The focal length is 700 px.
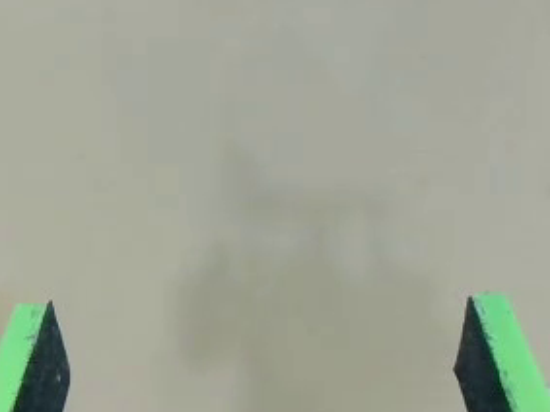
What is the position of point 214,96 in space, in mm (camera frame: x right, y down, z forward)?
(-41, -75, 478)

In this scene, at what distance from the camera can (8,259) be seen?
0.48m

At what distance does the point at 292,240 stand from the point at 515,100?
0.18m

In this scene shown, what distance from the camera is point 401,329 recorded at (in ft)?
1.50

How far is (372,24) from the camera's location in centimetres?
47.7

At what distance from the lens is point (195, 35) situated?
48.2 centimetres

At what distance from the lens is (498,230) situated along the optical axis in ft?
1.51

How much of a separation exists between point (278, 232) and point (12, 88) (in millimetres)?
219

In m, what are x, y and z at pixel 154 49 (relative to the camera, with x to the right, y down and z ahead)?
(-0.085, -0.109, 0.483)

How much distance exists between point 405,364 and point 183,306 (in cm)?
15.1

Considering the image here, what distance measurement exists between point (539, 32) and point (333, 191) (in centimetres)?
18.8

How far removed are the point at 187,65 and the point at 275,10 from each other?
0.237 ft

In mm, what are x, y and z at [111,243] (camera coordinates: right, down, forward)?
(-111, 27, 472)

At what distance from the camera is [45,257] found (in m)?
0.47

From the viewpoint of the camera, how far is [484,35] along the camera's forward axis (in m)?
0.47

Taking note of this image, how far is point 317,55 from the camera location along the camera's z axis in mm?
476

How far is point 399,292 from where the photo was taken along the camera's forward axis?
460mm

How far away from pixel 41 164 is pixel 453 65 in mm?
297
